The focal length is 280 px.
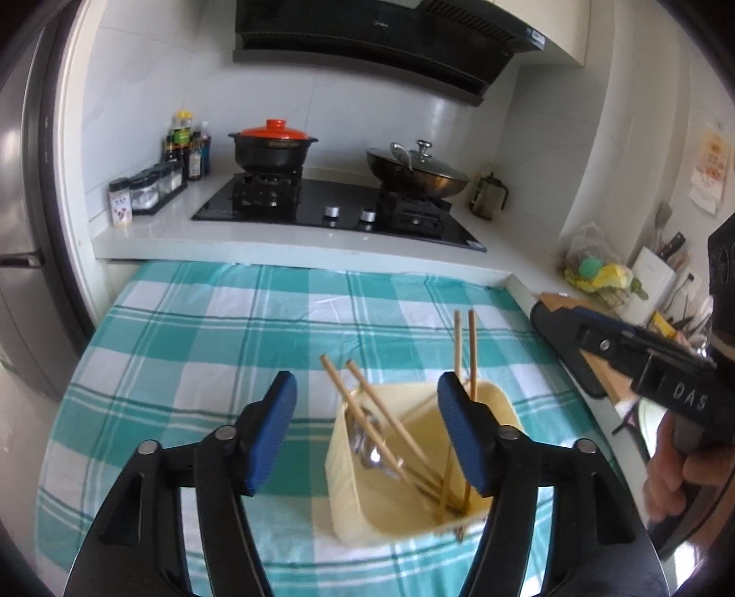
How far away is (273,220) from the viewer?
597 millimetres

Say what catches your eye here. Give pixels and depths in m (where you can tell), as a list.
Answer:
- cream utensil container [340,495]
- teal checked cloth [206,348]: 0.361 m
- lidded wok [415,172]: 0.649 m
- black hob [340,211]
- orange-lidded pot [274,147]: 0.604 m
- metal spoon [368,452]: 0.219 m

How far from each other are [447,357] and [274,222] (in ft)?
1.490

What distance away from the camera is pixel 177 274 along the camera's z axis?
464 millimetres

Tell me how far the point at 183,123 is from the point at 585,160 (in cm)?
129.8

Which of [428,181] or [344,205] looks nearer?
[428,181]

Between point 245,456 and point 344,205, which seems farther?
point 344,205

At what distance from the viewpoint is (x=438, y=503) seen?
0.764 ft

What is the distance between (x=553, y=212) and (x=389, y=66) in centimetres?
73.9

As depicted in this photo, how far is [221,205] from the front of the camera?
2.031 feet

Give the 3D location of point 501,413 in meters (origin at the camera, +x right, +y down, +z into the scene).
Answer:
(0.130, 0.105, 0.236)

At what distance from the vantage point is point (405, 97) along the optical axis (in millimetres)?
841

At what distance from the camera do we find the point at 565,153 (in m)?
0.649

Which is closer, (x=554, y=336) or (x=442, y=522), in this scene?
(x=442, y=522)

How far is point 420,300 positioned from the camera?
1.866 feet

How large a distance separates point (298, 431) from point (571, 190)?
940 millimetres

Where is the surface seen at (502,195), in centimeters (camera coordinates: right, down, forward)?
(53.5, -42.5, 96.0)

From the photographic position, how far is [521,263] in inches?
28.75
